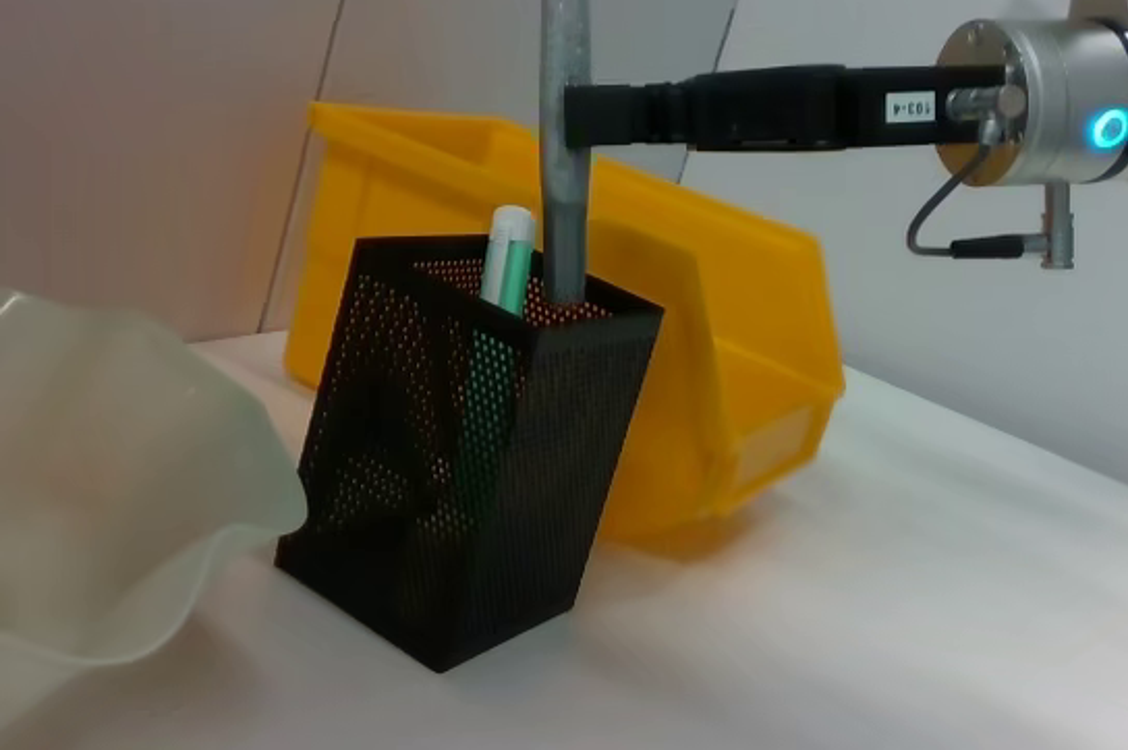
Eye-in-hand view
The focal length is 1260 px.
> How wide does the hand have to open to take the holder in mm? Leave out the unit.
97
